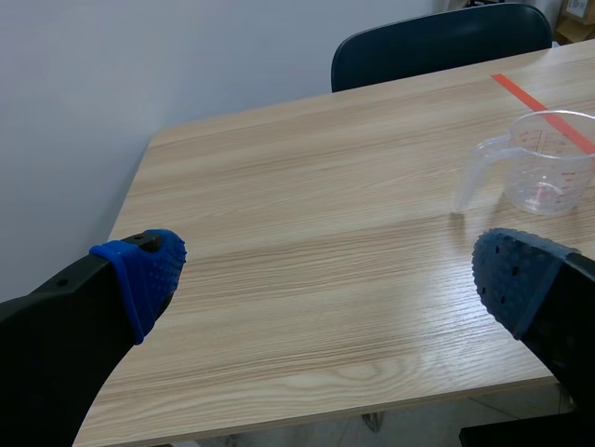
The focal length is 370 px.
Which has the larger distance to the camera, point (x=65, y=187) or point (x=469, y=75)?
point (x=469, y=75)
Which has the larger distance to the camera, point (x=413, y=370) or point (x=456, y=71)?
point (x=456, y=71)
Point (x=478, y=86) is how far from point (x=486, y=66) (millimeters)? Just the number.
83
